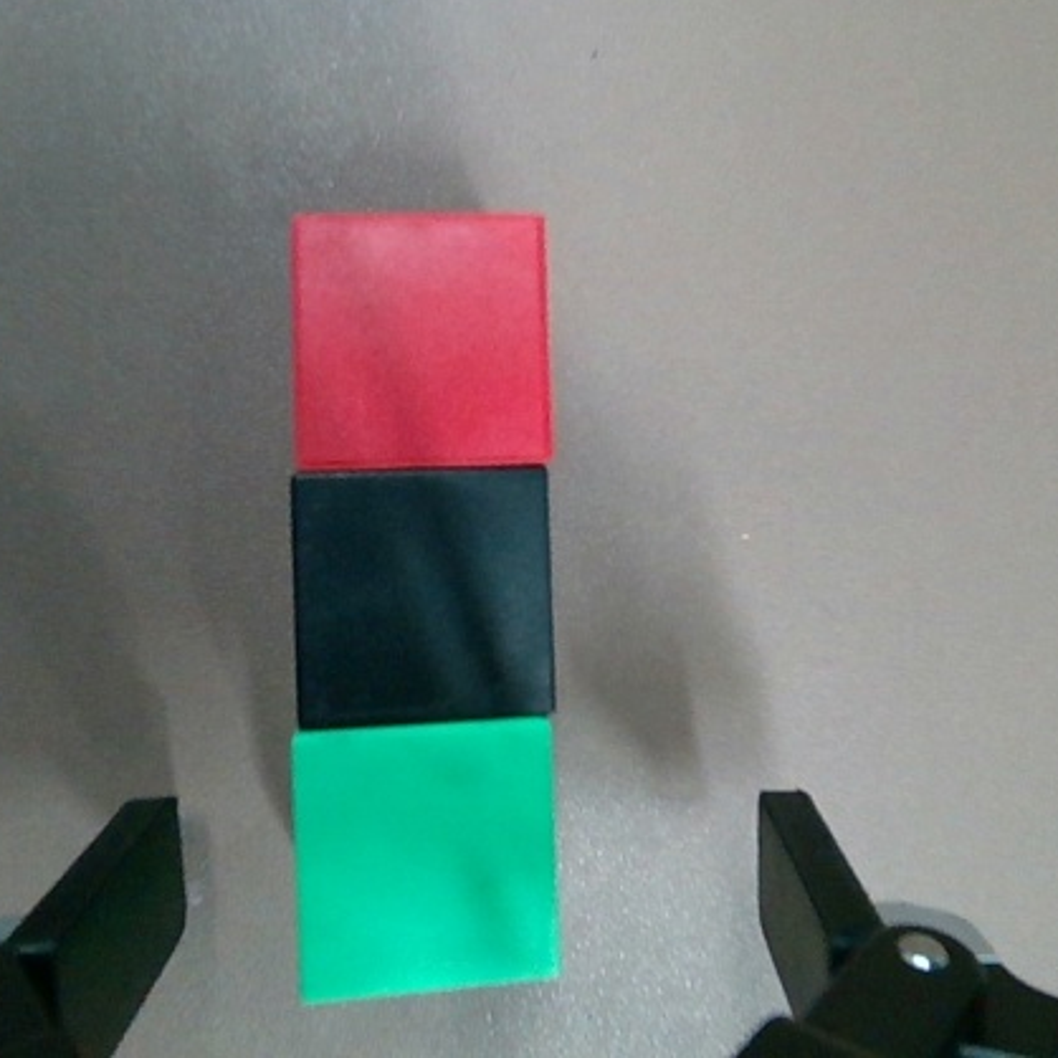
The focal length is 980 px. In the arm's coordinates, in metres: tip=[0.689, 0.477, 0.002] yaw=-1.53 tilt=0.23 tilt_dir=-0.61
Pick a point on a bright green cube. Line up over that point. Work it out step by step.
Bright green cube: pixel (423, 823)
Going straight down, the gripper lands at: (470, 811)
Gap right in the image ≈ -0.009 m
Gap up in the image ≈ 0.009 m
Image right, in the arm's axes = (cos(yaw), sin(yaw)) = (cos(-1.53), sin(-1.53)) = (0.041, -0.999)
Image up, in the arm's axes = (-sin(yaw), cos(yaw)) = (0.999, 0.041)
Move = gap right * image right + gap up * image up = -0.009 * (0.041, -0.999) + 0.009 * (0.999, 0.041) = (0.009, 0.009) m
New position = tip + move = (0.689, 0.477) + (0.009, 0.009) = (0.698, 0.486) m
Distance to move = sqrt(0.009^2 + 0.009^2) = 0.013 m
Already lined up (within 0.02 m)? 0.013 < 0.02, so yes
